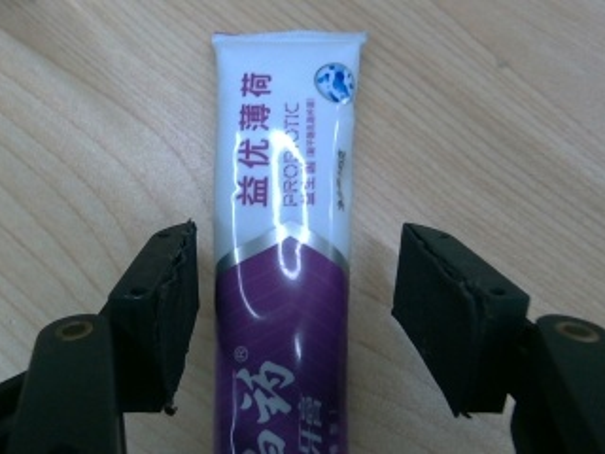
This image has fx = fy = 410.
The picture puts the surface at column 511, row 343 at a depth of 2.8 inches.
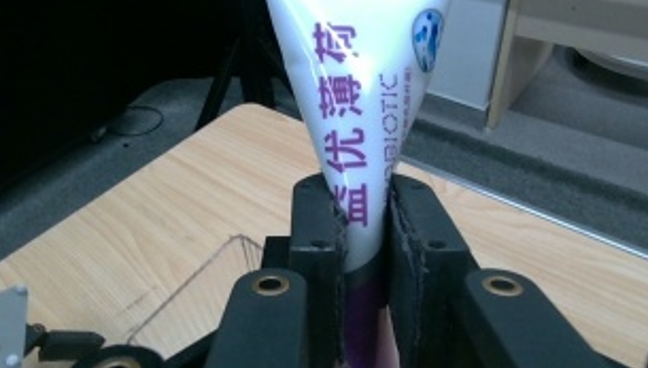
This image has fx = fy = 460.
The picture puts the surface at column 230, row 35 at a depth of 70.4 inches.
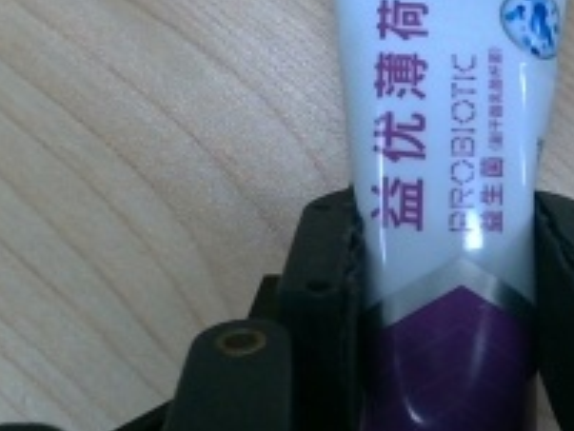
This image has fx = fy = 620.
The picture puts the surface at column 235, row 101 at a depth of 4.7 inches.
